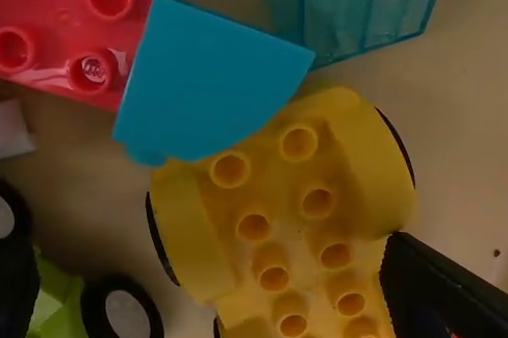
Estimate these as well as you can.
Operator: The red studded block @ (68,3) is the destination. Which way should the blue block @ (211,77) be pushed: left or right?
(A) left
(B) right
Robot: (A) left
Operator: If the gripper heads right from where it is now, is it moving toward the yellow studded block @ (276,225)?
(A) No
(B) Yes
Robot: (B) Yes
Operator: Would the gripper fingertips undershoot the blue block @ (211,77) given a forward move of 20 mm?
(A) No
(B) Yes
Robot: (A) No
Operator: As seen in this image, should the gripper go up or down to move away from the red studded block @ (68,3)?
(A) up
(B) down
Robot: (B) down
